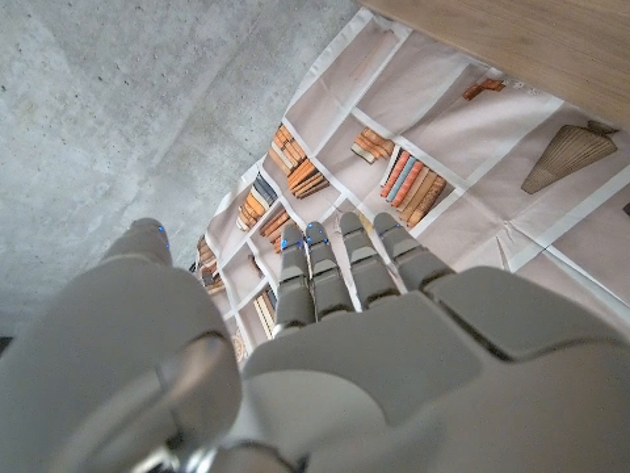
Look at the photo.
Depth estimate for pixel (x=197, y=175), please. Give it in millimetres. 1001
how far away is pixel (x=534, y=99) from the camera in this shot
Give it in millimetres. 547
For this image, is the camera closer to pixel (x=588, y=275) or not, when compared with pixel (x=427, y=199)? Yep.
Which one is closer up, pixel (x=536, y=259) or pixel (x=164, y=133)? pixel (x=536, y=259)
